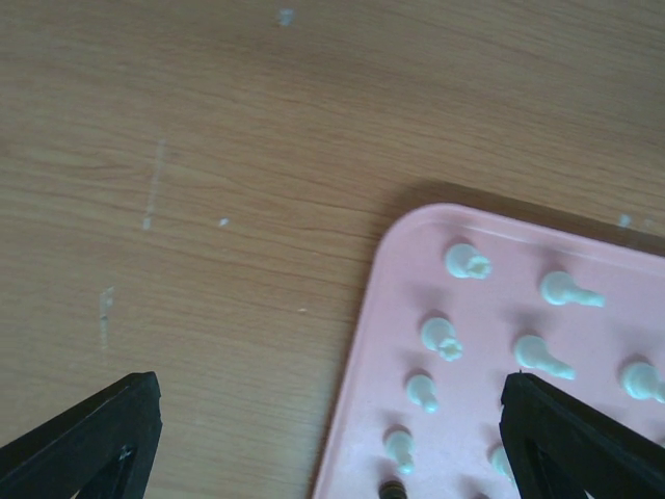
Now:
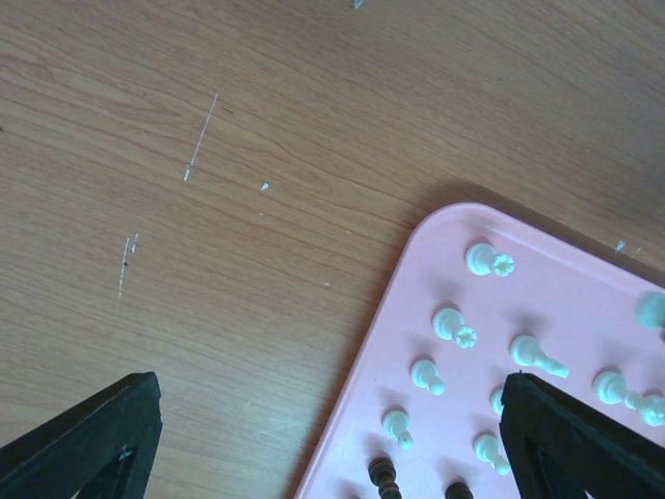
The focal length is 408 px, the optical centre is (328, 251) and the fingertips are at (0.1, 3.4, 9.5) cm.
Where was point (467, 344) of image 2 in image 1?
[452, 357]
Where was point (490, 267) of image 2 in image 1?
[465, 270]
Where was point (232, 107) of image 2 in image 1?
[178, 150]
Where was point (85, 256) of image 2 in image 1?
[67, 315]
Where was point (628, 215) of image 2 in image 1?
[626, 185]
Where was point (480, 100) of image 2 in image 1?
[433, 92]
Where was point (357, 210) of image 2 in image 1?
[321, 230]
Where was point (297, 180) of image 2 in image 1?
[255, 210]
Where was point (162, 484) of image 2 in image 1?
out of view
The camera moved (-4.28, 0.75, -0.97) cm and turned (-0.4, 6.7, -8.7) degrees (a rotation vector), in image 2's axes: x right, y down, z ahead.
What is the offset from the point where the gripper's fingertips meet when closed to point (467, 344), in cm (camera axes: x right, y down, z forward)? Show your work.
In image 1: (452, 357)
Lens distortion: small
With the camera's turn undone = (452, 357) rotated by (0.4, -6.7, 8.7) degrees = (385, 365)
Parallax in x = 385 - 467 = -82 px
Pixels from centre = 385 - 328 = 57 px
Depth = (focal length * move right - pixels from centre * move ahead) / parallax = (408 * (-4.28) - 57 * (-0.97)) / (-82) = (-1746.24 - (-55.29)) / (-82) = -1690.95 / (-82) = 20.6 cm
Right of the camera = (x - centre x) * depth / focal length = (467 - 328) * 20.6 / 408 = 7.0 cm
Down from the camera = (y - centre y) * depth / focal length = (344 - 251) * 20.6 / 408 = 4.7 cm
Offset = (right, down, depth) - fingertips = (7.0, 4.7, 20.6) - (0.1, 3.4, 9.5) = (6.9, 1.3, 11.1) cm
Between the fingers? no
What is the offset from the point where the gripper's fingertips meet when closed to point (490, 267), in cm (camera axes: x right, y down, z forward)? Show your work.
In image 1: (465, 270)
Lens distortion: small
With the camera's turn undone = (465, 270) rotated by (0.4, -6.7, 8.7) degrees = (410, 283)
Parallax in x = 410 - 490 = -80 px
Pixels from centre = 410 - 328 = 82 px
Depth = (focal length * move right - pixels from centre * move ahead) / parallax = (408 * (-4.28) - 82 * (-0.97)) / (-80) = (-1746.24 - (-79.54)) / (-80) = -1666.7 / (-80) = 20.8 cm
Right of the camera = (x - centre x) * depth / focal length = (490 - 328) * 20.8 / 408 = 8.3 cm
Down from the camera = (y - centre y) * depth / focal length = (267 - 251) * 20.8 / 408 = 0.8 cm
Offset = (right, down, depth) - fingertips = (8.3, 0.8, 20.8) - (0.1, 3.4, 9.5) = (8.2, -2.6, 11.3) cm
Between the fingers? no
